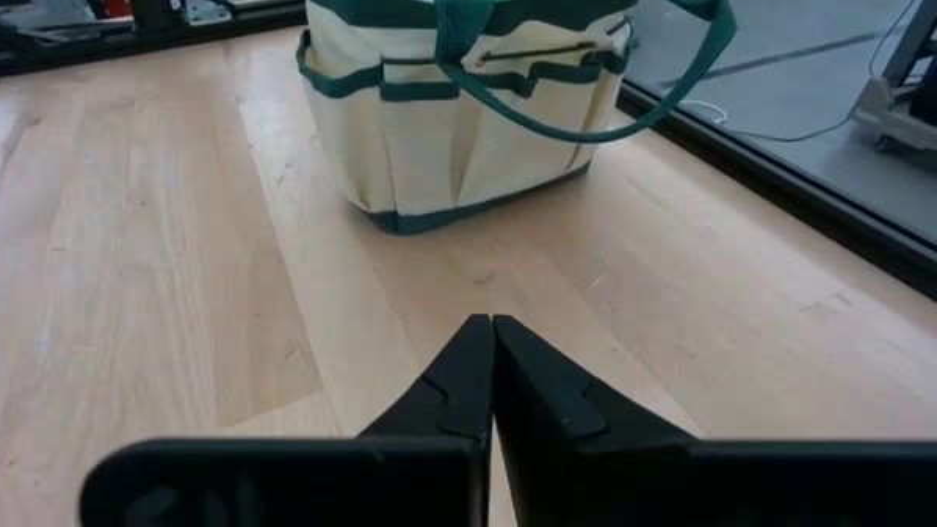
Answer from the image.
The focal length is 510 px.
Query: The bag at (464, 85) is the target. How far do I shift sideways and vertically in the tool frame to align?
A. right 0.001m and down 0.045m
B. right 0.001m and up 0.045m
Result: B
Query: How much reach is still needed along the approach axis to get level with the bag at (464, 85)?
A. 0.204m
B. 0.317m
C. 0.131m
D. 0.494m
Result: C
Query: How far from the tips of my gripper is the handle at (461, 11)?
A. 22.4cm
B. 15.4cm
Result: B
